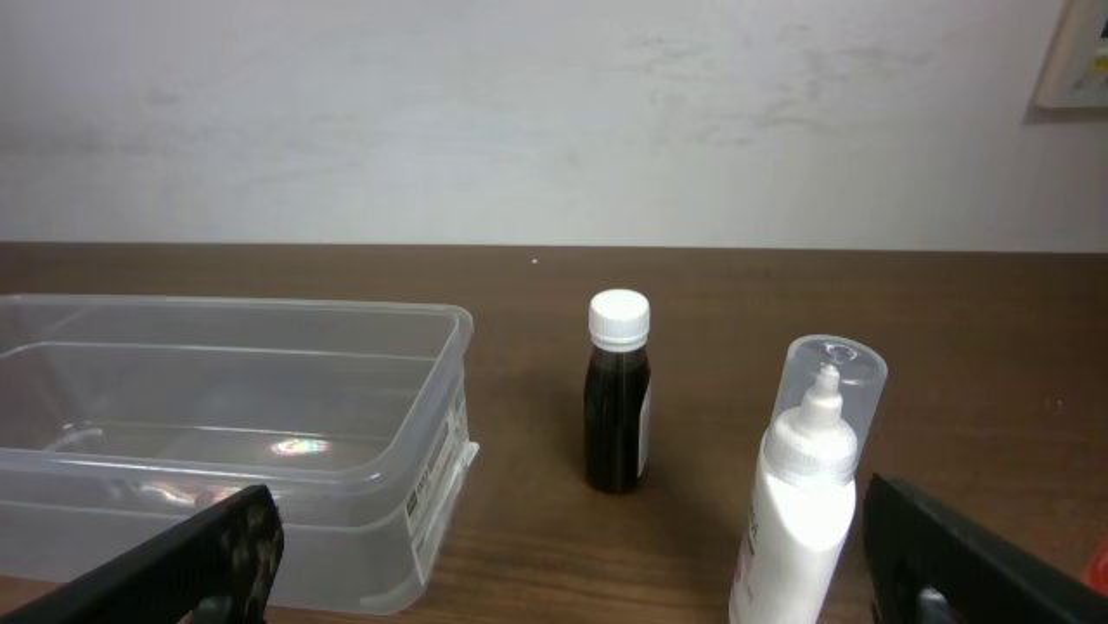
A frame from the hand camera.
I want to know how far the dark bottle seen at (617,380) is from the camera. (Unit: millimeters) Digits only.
284
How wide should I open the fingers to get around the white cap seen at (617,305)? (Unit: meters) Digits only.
0.028
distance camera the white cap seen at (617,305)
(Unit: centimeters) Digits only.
27.7
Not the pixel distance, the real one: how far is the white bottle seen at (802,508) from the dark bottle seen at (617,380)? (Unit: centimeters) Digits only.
11.6
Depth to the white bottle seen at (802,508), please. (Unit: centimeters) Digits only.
18.2
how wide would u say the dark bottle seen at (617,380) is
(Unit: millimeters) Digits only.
33
